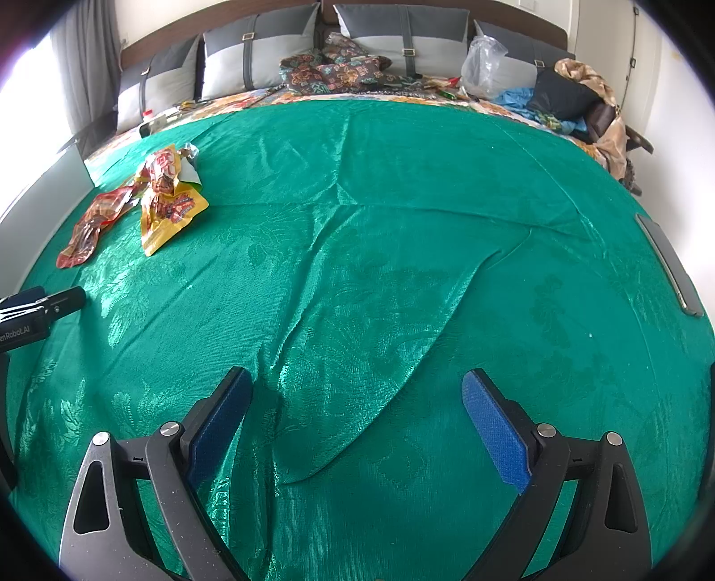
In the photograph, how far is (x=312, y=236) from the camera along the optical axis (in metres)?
0.174

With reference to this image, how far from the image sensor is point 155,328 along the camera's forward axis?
13.1 centimetres

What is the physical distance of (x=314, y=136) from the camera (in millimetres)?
286

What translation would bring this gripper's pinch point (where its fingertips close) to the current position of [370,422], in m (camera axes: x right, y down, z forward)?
(0.005, 0.016, -0.024)

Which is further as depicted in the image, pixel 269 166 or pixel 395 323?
pixel 269 166

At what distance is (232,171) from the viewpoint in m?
0.240

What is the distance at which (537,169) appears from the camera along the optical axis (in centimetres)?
25.7

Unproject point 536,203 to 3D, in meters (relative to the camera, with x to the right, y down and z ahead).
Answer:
(0.170, -0.087, 0.206)

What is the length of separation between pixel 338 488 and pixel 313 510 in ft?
0.047

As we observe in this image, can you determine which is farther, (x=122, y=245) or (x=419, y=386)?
(x=122, y=245)

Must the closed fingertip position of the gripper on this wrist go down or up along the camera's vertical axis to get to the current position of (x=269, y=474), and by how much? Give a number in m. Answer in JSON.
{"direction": "down", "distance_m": 0.036}

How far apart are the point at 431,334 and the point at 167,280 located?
166 mm

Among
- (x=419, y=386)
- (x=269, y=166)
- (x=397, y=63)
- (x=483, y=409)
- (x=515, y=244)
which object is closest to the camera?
(x=483, y=409)

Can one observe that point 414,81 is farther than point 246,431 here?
Yes

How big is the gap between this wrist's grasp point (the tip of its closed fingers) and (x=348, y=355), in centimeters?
1.1

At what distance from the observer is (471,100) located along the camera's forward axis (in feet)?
2.481

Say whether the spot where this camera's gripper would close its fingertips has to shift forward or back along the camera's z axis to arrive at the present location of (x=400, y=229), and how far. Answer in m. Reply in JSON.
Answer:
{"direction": "forward", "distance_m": 0.048}

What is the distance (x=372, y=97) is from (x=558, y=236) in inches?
29.45

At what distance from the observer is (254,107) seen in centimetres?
67.1

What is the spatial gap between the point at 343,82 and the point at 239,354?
0.932 m

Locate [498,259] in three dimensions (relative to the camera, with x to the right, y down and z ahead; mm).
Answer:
(94, -24, 161)

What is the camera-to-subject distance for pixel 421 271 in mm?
154

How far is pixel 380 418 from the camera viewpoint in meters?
0.106

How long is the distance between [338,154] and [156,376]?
0.245 metres

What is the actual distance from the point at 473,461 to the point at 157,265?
0.224 meters

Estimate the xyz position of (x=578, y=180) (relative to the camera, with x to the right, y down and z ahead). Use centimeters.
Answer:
(30.2, -15.6, 25.5)

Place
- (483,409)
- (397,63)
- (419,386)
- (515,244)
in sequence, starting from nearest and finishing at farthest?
(483,409)
(419,386)
(515,244)
(397,63)
